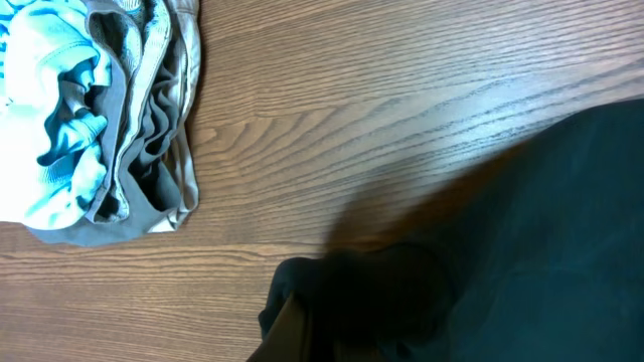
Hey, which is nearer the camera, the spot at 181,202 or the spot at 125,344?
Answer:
the spot at 181,202
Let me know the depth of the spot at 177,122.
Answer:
31.0 centimetres
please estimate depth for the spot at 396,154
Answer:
28.4 centimetres
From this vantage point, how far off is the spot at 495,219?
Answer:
24.5 centimetres
